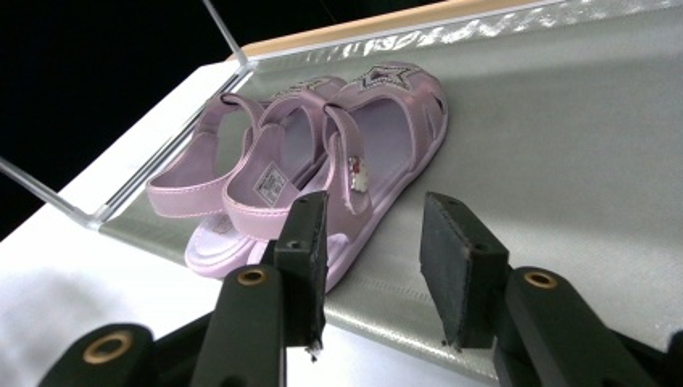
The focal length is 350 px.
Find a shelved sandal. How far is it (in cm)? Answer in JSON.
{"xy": [387, 110], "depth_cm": 25.7}
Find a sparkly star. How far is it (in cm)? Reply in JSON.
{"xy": [385, 74], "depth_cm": 21.0}
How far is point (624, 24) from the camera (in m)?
0.213
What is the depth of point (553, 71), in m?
0.213
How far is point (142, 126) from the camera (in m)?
0.484
